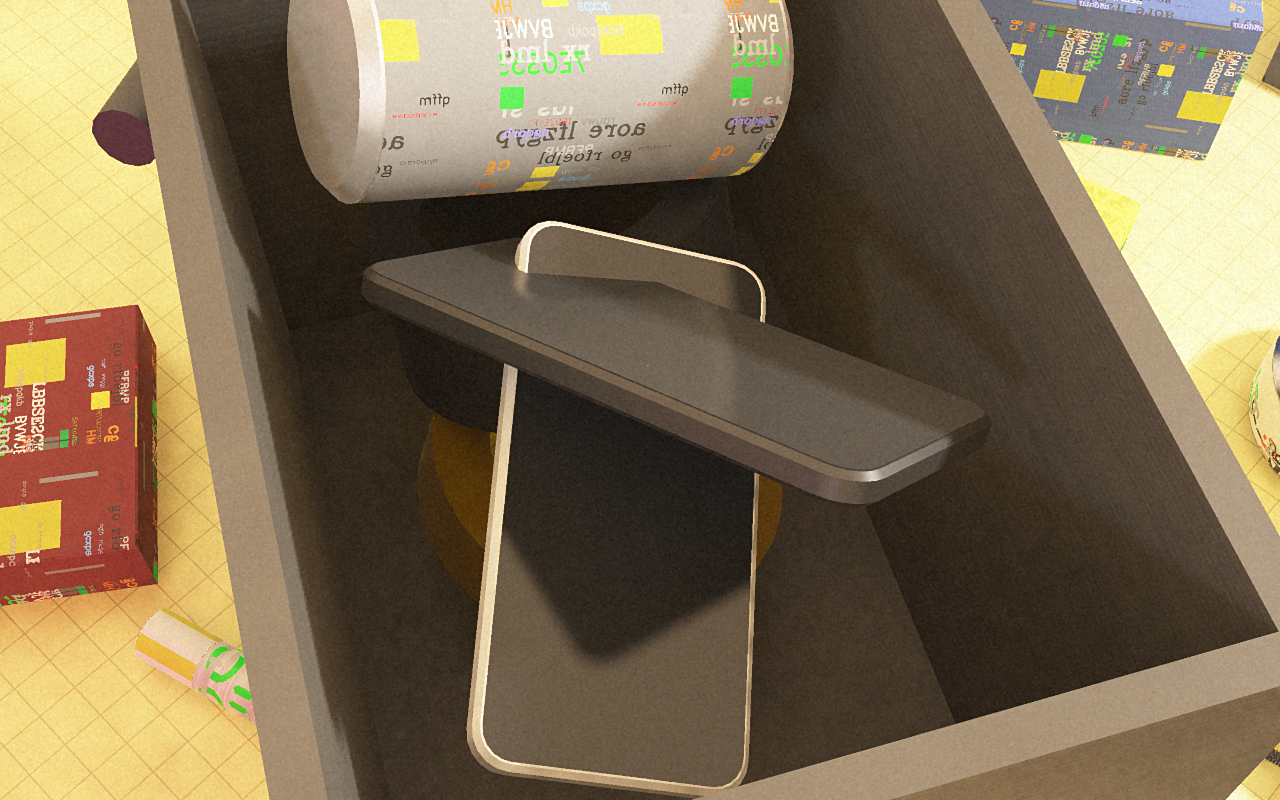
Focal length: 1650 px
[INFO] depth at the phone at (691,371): 367 mm
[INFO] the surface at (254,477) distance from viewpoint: 331 mm
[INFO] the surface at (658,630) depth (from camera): 394 mm
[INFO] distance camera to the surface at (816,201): 544 mm
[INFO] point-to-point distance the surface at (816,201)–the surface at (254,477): 265 mm
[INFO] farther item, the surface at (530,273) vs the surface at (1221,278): The surface at (1221,278)
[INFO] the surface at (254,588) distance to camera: 318 mm
